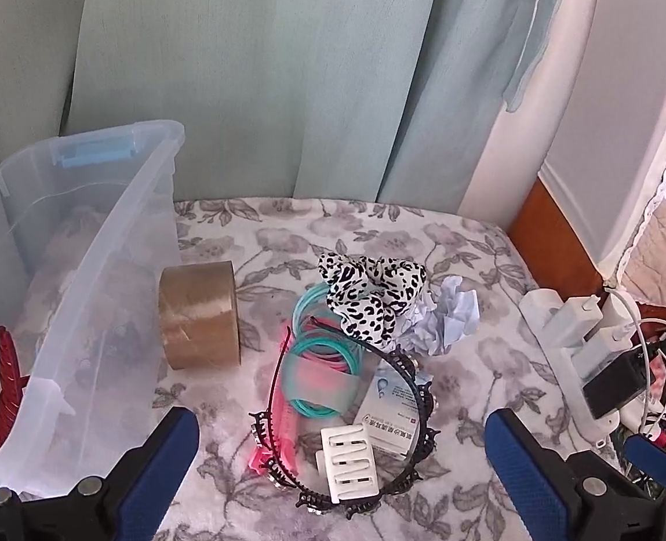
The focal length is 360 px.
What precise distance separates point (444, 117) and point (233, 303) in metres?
0.310

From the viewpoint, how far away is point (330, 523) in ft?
0.663

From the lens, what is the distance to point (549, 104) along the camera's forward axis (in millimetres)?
386

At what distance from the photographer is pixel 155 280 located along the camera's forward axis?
26.5 centimetres

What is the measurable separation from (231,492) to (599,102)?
1.727 ft

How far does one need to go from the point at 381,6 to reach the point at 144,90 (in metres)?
0.245

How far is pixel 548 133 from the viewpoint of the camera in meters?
0.413

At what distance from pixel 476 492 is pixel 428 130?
37.6 centimetres

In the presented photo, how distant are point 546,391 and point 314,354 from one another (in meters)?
0.239

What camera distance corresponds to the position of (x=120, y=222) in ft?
0.543

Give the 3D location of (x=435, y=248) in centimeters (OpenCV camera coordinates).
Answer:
(13.0, -2.9, 43.9)

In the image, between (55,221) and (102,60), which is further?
(55,221)

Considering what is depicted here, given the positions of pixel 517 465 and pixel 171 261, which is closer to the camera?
pixel 517 465

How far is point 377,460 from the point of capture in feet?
0.791

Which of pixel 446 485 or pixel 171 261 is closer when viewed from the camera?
pixel 446 485

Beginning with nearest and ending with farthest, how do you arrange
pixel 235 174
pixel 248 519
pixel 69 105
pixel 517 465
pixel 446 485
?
pixel 517 465, pixel 248 519, pixel 446 485, pixel 69 105, pixel 235 174

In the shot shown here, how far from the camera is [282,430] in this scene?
0.233m

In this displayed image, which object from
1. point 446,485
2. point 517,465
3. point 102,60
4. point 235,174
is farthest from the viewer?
point 235,174

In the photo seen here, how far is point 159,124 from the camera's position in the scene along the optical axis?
0.266m

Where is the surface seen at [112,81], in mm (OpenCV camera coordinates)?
(-224, -202, 277)

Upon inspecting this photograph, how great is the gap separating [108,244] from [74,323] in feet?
0.161

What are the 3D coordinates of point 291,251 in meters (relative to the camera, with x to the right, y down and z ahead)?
(-0.047, -0.021, 0.402)

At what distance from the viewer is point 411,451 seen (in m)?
0.229
